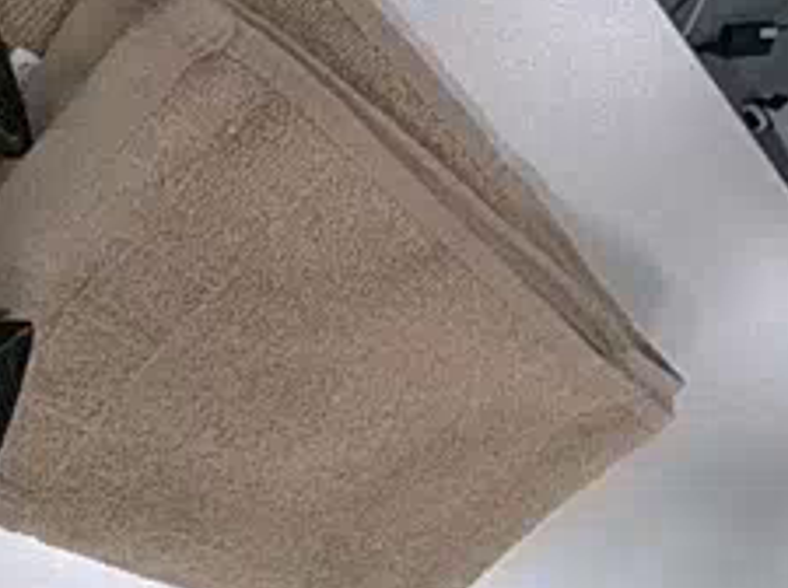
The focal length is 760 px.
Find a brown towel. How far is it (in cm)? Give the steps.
Pixel: (337, 386)
Endpoints: (87, 551), (422, 151)
Apparent size = √((422 − 87)² + (551 − 151)²) = 522 px
True size ≈ 18.2 cm
Depth = focal length × true size ÷ apparent size = 760 × 18.2 ÷ 522 = 26.5 cm
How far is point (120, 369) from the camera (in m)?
0.24
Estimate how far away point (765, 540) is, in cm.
42.7
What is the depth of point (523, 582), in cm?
37.3
